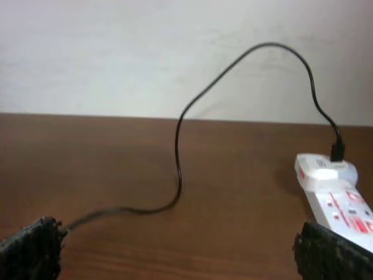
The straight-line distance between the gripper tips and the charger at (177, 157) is 38.1 cm.
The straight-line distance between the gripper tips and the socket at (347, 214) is 28.5 cm.
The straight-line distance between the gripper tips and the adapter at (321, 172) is 30.3 cm.
